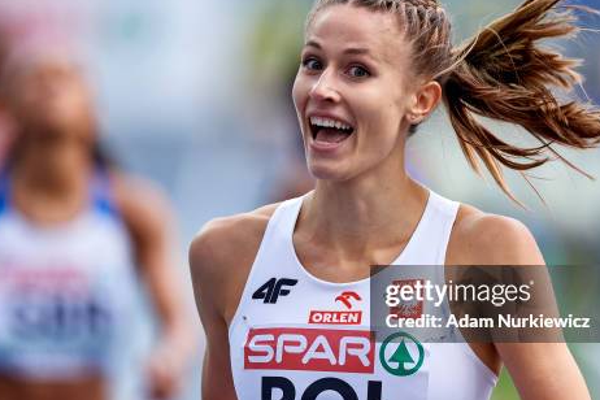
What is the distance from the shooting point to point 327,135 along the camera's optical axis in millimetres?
6751

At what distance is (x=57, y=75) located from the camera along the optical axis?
44.9 feet

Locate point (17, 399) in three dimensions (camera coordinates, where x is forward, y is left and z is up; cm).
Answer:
(1235, 120, -84)

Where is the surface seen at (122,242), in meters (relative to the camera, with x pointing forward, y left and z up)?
(12.79, 0.78, -0.18)

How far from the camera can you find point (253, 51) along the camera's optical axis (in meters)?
17.0

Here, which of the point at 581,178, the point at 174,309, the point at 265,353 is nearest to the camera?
the point at 265,353

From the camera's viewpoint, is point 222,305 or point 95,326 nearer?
point 222,305

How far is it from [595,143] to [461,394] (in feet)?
3.97

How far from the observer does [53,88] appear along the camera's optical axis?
44.1 ft

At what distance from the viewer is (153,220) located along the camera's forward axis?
12.9m

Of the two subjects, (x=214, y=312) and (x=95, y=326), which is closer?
(x=214, y=312)

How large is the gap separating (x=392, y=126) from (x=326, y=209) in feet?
0.95

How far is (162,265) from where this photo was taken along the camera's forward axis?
12655 mm

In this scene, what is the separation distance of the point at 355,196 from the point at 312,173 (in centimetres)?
15

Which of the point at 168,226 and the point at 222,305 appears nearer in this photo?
the point at 222,305

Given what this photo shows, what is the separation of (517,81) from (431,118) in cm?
24

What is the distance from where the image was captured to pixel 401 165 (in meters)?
6.94

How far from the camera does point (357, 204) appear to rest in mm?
6859

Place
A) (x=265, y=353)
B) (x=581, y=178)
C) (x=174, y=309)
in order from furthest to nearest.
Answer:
(x=581, y=178)
(x=174, y=309)
(x=265, y=353)

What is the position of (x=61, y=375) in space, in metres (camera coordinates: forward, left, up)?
(12.39, 1.01, -0.75)

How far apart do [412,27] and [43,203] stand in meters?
6.18

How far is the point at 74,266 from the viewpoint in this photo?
41.5 feet

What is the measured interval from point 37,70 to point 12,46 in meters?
1.84
